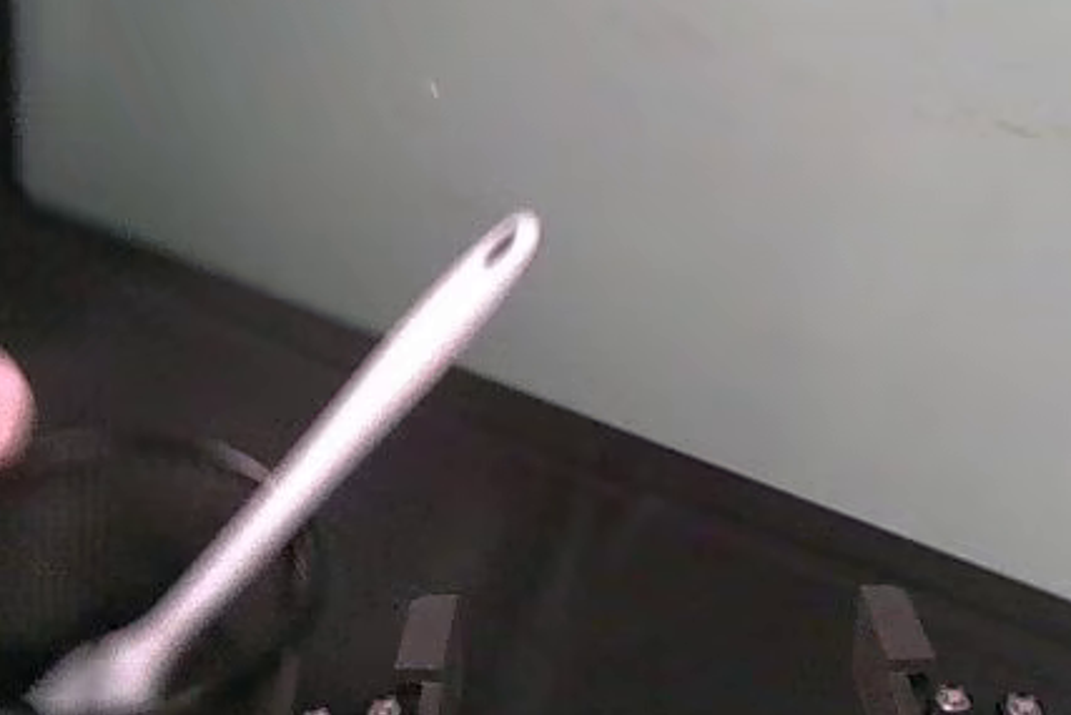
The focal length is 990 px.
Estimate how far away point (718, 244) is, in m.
0.76
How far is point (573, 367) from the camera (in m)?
0.84
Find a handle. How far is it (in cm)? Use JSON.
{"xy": [460, 302], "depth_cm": 23.2}
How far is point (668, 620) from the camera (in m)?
0.38
